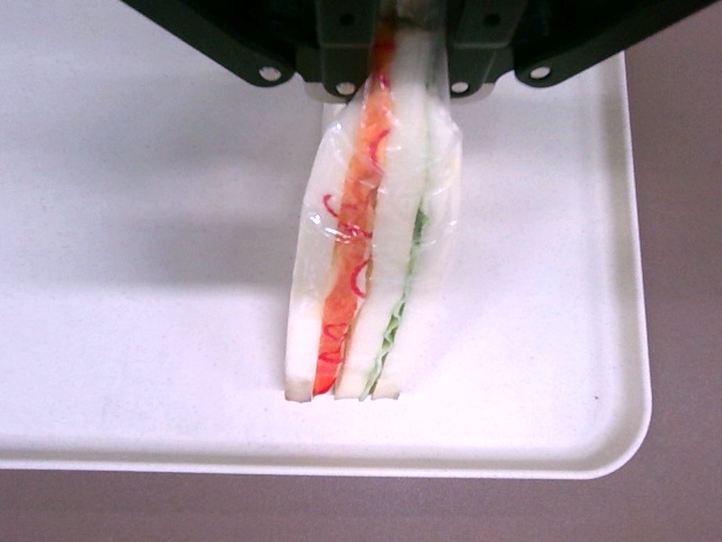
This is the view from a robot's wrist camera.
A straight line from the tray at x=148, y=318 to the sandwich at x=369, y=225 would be 0.117 m long.
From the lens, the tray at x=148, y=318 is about 0.195 m away.
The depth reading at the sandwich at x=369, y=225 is 0.137 m.
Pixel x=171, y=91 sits 0.214 m from the camera.
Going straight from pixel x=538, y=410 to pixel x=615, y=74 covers 0.171 m.
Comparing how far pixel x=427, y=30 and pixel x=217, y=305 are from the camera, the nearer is pixel x=427, y=30.
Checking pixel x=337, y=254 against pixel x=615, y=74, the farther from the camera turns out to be pixel x=615, y=74.
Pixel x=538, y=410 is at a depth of 0.202 m.
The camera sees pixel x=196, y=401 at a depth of 0.191 m.
